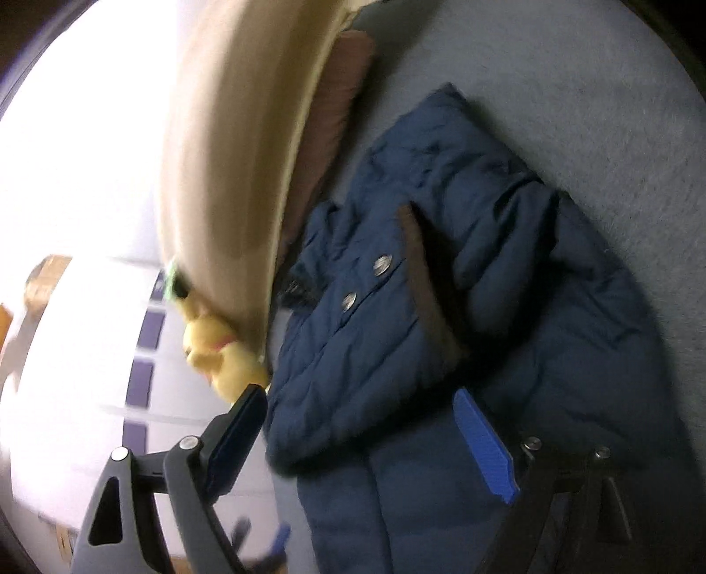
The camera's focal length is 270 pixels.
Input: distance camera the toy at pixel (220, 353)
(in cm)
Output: Approximately 63.9 centimetres.
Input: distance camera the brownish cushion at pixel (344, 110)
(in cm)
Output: Approximately 44.7 centimetres.
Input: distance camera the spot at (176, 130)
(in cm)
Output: Approximately 44.2 centimetres.
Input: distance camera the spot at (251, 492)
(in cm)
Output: Approximately 114.5 centimetres.
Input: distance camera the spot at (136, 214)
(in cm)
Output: Approximately 144.1 centimetres.
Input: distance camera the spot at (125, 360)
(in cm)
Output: Approximately 125.7 centimetres.
